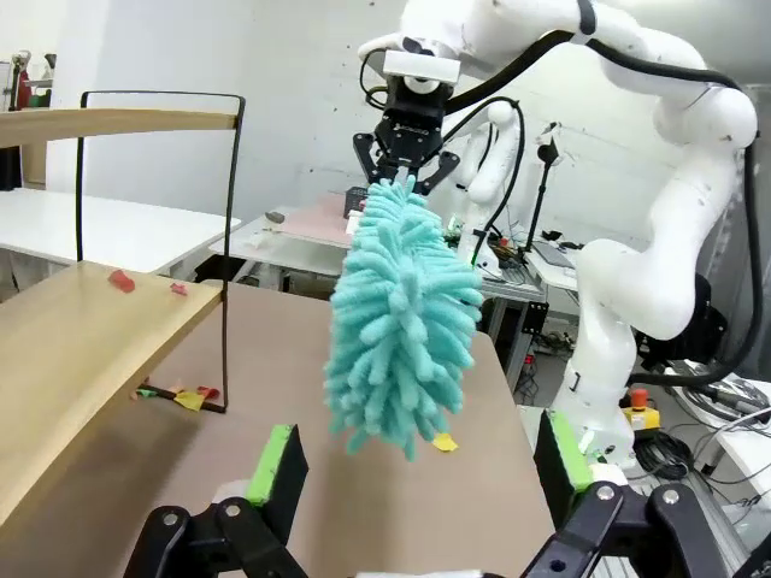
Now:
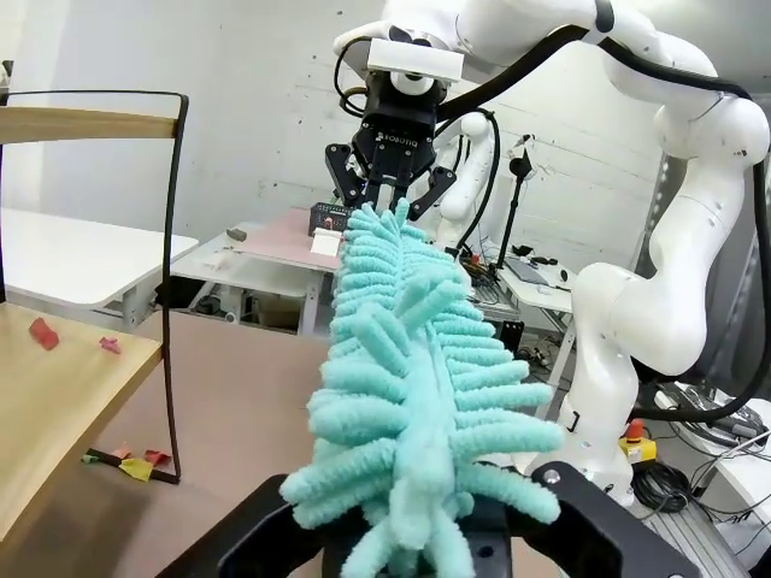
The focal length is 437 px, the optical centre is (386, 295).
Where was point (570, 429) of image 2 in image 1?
[572, 388]
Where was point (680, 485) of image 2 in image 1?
[682, 455]
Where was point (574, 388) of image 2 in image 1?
[576, 351]
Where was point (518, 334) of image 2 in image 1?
[543, 314]
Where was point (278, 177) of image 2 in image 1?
[315, 163]
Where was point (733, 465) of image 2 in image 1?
[733, 438]
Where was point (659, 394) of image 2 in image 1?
[668, 369]
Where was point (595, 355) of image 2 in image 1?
[596, 321]
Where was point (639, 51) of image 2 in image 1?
[623, 49]
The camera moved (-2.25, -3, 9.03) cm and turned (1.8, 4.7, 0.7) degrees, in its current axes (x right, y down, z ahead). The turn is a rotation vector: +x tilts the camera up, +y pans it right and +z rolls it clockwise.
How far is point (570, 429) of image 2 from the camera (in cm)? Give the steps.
In image 1: (572, 388)
Lens distortion: too large to triangulate
Depth by eye ≈ 61.8 cm
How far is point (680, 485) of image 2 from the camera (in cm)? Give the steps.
In image 1: (682, 455)
Lens distortion: too large to triangulate
Depth by eye ≈ 68.5 cm
